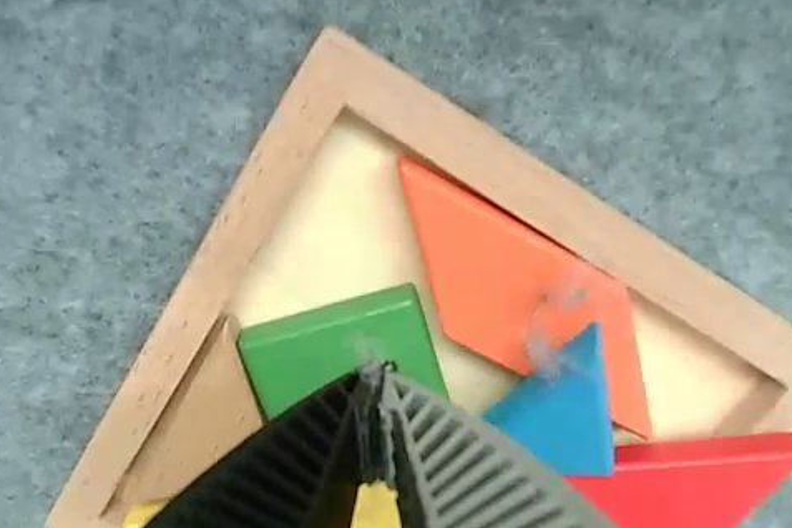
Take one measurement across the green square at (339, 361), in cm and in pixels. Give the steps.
True span ≈ 3.6 cm
Endpoints: (251, 385), (431, 338)
Apparent span = √((431 − 251)² + (385 − 338)²) = 186 px
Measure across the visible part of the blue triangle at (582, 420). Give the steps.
True span ≈ 2.1 cm
Endpoints: (539, 369), (613, 456)
Apparent span = √((613 − 539)² + (456 − 369)²) = 114 px
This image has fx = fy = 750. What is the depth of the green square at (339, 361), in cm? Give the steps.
Distance = focal length × true span ÷ apparent span = 750 × 3.6 ÷ 186 = 14.5 cm
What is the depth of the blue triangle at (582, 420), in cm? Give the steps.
Distance = focal length × true span ÷ apparent span = 750 × 2.1 ÷ 114 = 13.8 cm
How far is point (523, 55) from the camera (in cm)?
13.3
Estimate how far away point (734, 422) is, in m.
0.154
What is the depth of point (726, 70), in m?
0.134
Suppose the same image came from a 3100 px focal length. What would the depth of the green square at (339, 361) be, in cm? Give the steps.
Distance = focal length × true span ÷ apparent span = 3100 × 3.6 ÷ 186 = 60.0 cm
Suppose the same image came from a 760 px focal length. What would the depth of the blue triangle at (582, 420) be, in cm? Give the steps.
Distance = focal length × true span ÷ apparent span = 760 × 2.1 ÷ 114 = 14.0 cm
